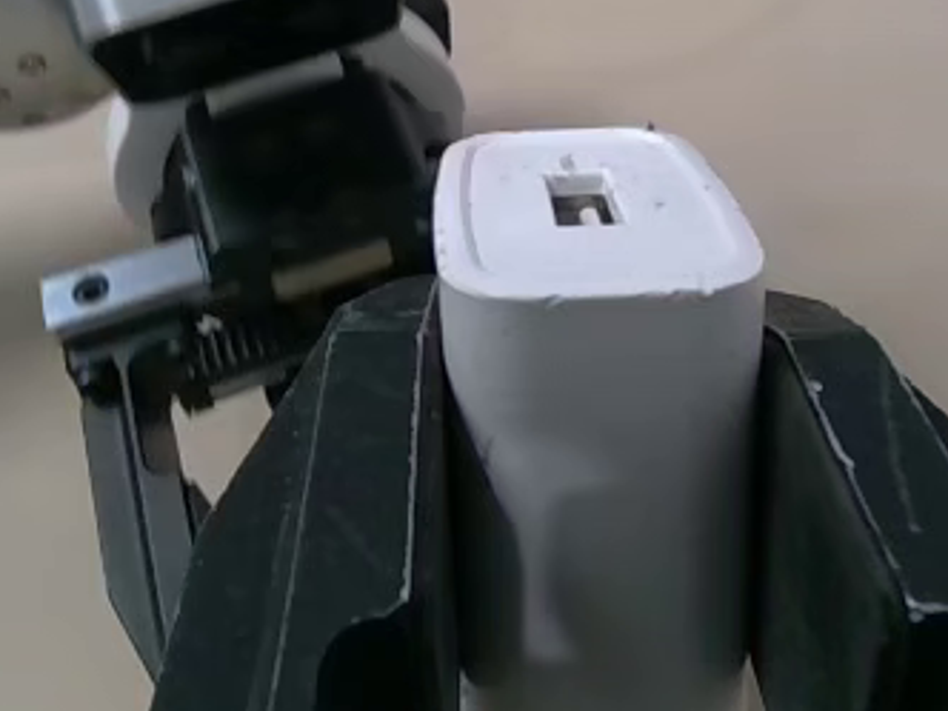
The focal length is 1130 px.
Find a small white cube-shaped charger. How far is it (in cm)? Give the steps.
Location: (592, 344)
Endpoints: (483, 479), (746, 479)
Size in the image = 746 - 483 = 263 px
Physical size ~ 1.8 cm
Depth = focal length * physical size / size in the image = 1130 * 1.8 / 263 = 7.7 cm
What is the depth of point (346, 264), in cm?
16.9
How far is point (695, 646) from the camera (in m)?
0.079
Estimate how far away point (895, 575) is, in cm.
6.0
